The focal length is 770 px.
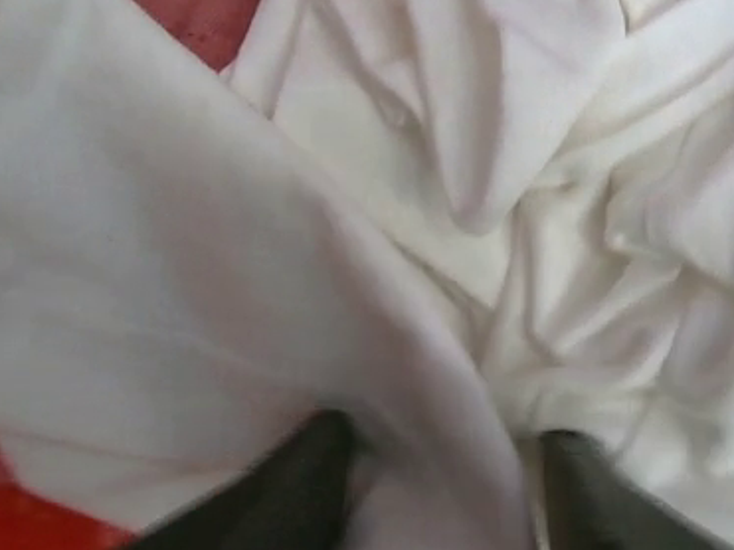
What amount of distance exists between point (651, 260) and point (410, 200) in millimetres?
41

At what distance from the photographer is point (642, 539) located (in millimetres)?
81

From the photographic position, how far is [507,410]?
0.129 meters

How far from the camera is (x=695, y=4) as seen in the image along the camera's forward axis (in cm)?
11.4

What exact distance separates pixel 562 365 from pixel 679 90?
0.160ft

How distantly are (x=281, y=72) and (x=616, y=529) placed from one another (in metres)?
0.085

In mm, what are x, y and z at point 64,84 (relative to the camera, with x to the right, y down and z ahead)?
(-44, -28, 121)

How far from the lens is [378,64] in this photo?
11.7cm

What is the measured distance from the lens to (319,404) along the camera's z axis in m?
0.134

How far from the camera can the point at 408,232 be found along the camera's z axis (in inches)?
5.08

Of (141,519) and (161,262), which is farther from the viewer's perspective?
(141,519)

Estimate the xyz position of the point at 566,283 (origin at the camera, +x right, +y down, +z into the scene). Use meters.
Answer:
(0.034, 0.001, 0.127)

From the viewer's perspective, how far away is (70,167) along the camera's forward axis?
12.5 centimetres

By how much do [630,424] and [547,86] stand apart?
0.184ft

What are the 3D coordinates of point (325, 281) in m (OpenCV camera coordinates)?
(-0.006, 0.001, 0.122)

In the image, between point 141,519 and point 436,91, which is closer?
point 436,91

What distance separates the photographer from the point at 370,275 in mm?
119

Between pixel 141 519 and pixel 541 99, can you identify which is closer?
pixel 541 99

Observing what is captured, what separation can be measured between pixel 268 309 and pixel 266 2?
48mm

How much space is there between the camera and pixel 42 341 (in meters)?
0.136
